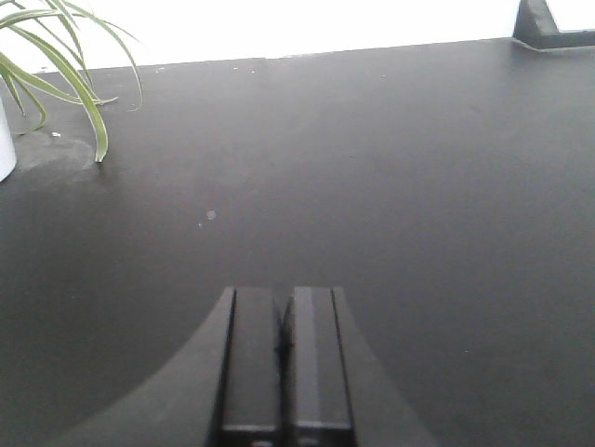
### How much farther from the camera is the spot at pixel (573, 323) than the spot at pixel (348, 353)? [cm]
Roughly 18.6 cm.

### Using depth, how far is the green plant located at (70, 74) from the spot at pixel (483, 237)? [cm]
I'd say 45.5 cm.

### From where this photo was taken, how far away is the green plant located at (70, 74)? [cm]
51.4 cm or so.

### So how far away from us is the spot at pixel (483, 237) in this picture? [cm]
35.2 cm from the camera.

